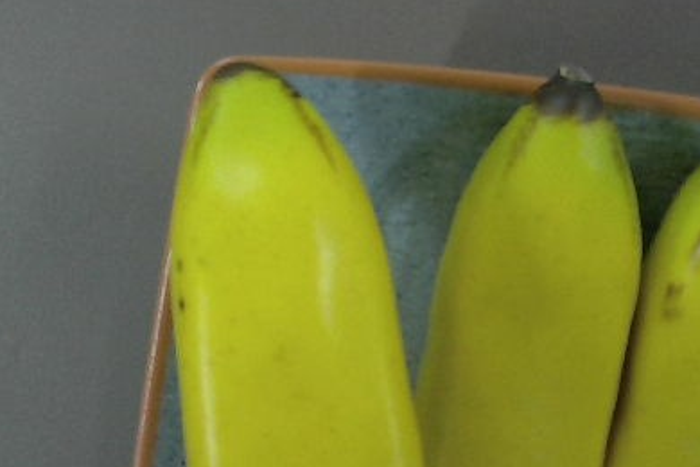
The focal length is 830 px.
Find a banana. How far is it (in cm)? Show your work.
Pixel: (298, 414)
Opposite edges: (175, 317), (394, 295)
Size in pixels = √((394 − 175)² + (317 − 295)²) = 220 px
True size ≈ 3.5 cm
Distance from the camera = focal length × true size ÷ size in pixels = 830 × 3.5 ÷ 220 = 13.2 cm
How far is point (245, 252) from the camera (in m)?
0.126
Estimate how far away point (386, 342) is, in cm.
12.7
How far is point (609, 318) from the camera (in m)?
0.153
